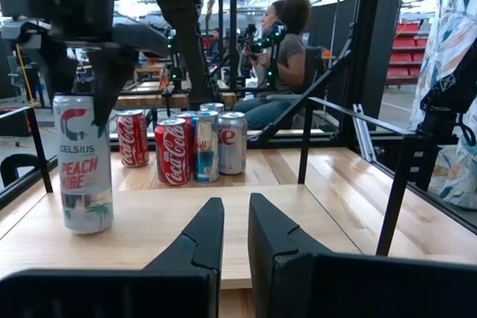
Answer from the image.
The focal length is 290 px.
Q: To be at the silver-and-white aluminium drink can at (85, 169), must the red can at (132, 124) go farther from the camera or closer to it?
A: closer
Q: Is the red can at (132, 124) too wide to fit between gripper fingers that open to 3 cm? Return a boolean.
A: true
Q: Based on the photo, is the silver-and-white aluminium drink can at (85, 169) narrow enough to grip with fingers that open to 10 cm? Return a boolean.
A: true
Q: which way should the silver-and-white aluminium drink can at (85, 169) move sideways to be horizontally centered in the image? one word please.
A: right
Q: Which side of the image should the red can at (132, 124) move toward to become horizontally centred?
A: right
